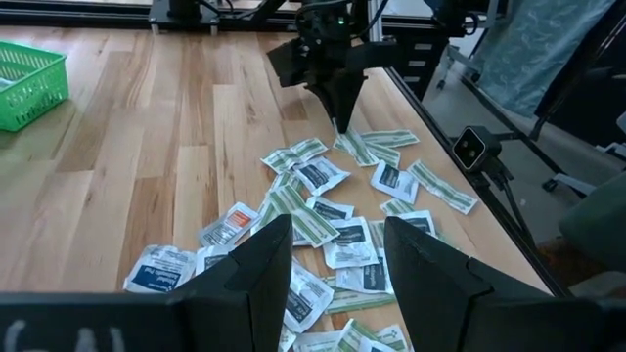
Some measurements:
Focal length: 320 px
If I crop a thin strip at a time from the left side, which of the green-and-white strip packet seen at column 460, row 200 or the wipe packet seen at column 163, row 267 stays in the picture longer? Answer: the green-and-white strip packet
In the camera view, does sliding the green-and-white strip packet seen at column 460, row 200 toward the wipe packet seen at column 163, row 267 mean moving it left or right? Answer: left
